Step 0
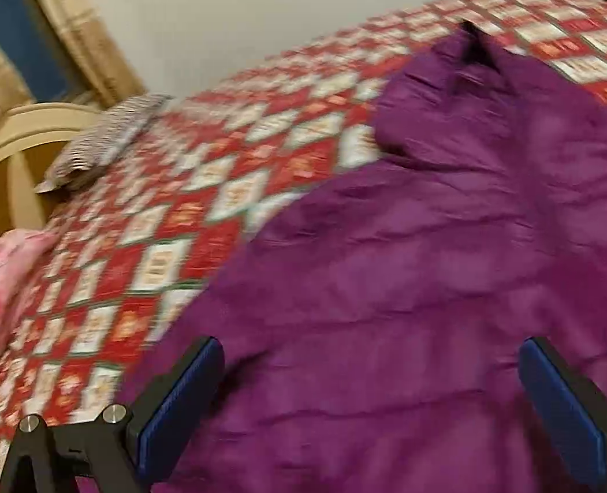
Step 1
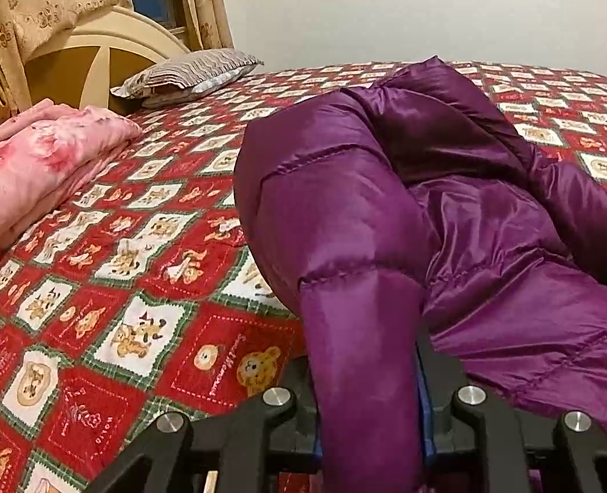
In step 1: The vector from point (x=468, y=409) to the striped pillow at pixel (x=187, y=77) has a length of 130.2 centimetres.
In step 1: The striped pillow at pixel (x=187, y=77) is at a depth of 111.3 centimetres.
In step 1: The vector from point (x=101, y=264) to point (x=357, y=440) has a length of 39.8 centimetres.
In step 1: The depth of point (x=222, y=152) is 59.6 centimetres.
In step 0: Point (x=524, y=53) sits 39.1 centimetres from the camera.
